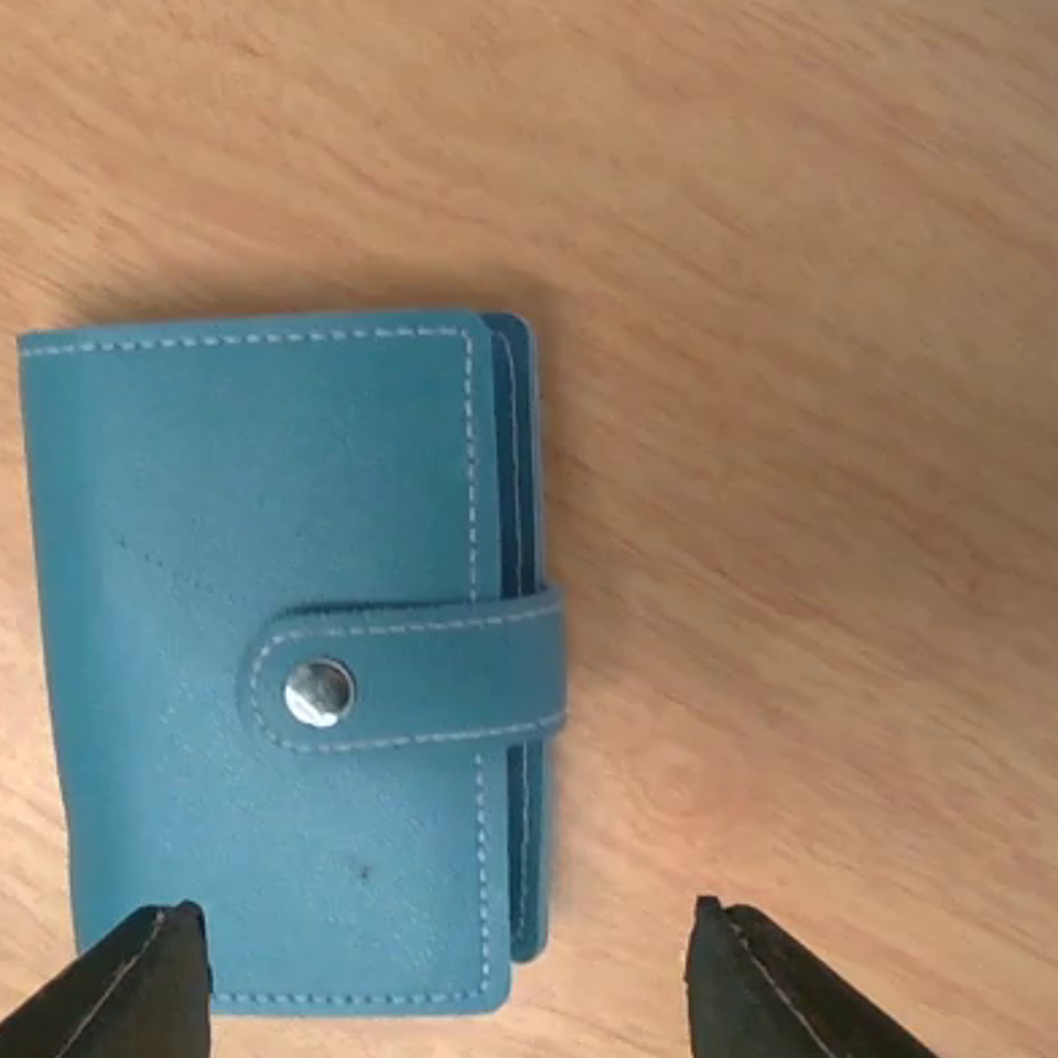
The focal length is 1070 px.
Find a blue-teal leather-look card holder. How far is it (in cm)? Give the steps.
Position in the image: (300, 614)
Endpoints: (276, 320), (335, 1014)
Span in pixels = √((335 - 276)² + (1014 - 320)²) = 697 px
Real span ≈ 10.3 cm
Depth = focal length × real span / span in pixels = 1070 × 10.3 / 697 = 15.8 cm
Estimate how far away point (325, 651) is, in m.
0.149
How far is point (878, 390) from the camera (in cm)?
16.8
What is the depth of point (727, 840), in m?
0.178
